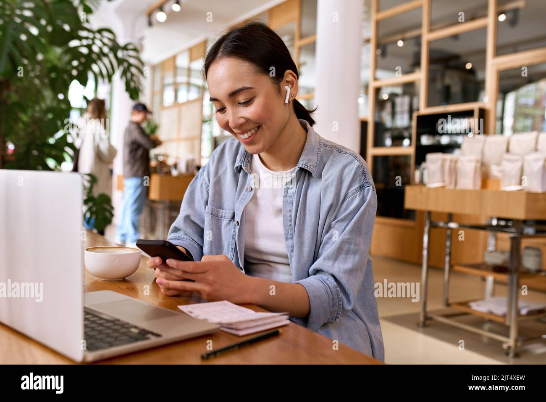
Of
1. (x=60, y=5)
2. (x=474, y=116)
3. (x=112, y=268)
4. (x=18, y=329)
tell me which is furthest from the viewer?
(x=474, y=116)

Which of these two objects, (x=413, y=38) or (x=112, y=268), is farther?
(x=413, y=38)

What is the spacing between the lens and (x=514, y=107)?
4852mm

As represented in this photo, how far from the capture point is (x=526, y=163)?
3.19 meters

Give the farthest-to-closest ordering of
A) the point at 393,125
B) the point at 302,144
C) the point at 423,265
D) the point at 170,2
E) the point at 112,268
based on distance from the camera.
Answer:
the point at 170,2
the point at 393,125
the point at 423,265
the point at 302,144
the point at 112,268

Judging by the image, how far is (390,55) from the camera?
620 centimetres

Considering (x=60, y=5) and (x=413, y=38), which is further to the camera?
(x=413, y=38)

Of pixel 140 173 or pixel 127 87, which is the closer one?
pixel 127 87

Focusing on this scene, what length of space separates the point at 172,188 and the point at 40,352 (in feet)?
16.0

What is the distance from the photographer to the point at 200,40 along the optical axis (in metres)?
9.84

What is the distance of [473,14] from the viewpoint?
5242mm

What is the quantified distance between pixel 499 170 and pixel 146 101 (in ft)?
32.4

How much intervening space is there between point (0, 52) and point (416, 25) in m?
4.95

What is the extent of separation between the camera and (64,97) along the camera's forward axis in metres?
2.56

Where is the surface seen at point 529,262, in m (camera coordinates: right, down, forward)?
(1.70, 0.40, 3.31)

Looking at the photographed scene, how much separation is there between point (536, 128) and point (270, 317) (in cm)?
465

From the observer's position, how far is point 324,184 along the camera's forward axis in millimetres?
1191

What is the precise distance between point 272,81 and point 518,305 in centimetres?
256

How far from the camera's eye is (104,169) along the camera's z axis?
4848mm

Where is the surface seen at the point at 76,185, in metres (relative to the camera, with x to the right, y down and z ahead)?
(-0.22, -0.02, 0.57)

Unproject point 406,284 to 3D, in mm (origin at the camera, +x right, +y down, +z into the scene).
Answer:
(1298, 812, 4871)

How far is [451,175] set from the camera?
3.46m

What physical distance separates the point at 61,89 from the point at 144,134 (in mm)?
3122
